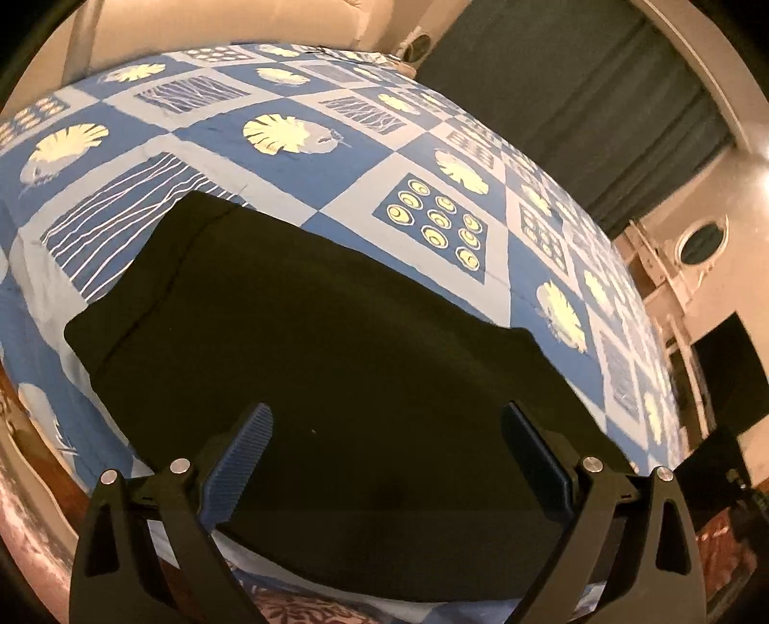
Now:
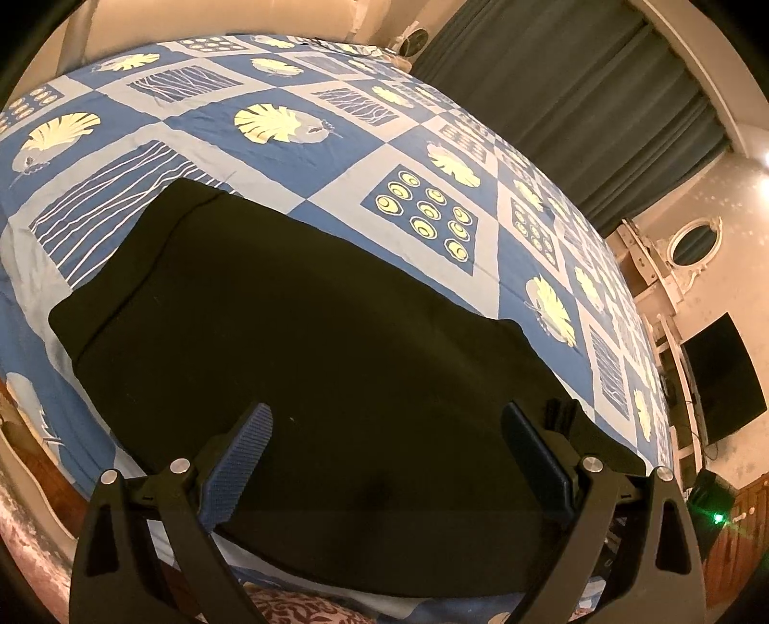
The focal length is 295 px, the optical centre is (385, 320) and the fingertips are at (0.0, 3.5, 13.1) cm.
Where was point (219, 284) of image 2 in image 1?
[235, 299]
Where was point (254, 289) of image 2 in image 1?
[271, 304]
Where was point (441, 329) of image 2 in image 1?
[455, 340]
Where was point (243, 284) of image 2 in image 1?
[259, 299]
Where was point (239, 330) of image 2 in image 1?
[256, 345]
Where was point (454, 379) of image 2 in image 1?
[469, 390]
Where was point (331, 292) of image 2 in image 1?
[347, 306]
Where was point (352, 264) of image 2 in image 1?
[367, 276]
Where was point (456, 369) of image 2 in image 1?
[470, 379]
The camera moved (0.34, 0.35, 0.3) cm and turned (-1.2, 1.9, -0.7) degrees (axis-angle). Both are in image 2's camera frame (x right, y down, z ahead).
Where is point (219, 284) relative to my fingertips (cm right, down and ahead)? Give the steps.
Match in image 1: (235, 299)
Lens distortion: too large to triangulate
Depth by eye ~ 14.8 cm
Right of the camera ~ -9.5 cm
Down from the camera ~ -2.1 cm
Offset = (right, down, depth) - fingertips = (-9.5, -2.1, 14.8) - (0.0, 3.5, 13.1) = (-9.5, -5.6, 1.7) cm
Between the fingers? no
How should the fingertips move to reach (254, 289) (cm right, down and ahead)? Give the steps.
Match in image 1: (271, 304)
Lens distortion: small
Corrected for the turn = (271, 304) rotated by (1.2, -1.9, 0.7) degrees = (260, 296)
Shift in y = 296 - 289 = 7 px, too small to triangulate
Depth by eye ~ 15.6 cm
Right of the camera ~ -7.4 cm
Down from the camera ~ -1.8 cm
Offset = (right, down, depth) - fingertips = (-7.4, -1.8, 15.6) - (0.0, 3.5, 13.1) = (-7.4, -5.3, 2.5) cm
Between the fingers? no
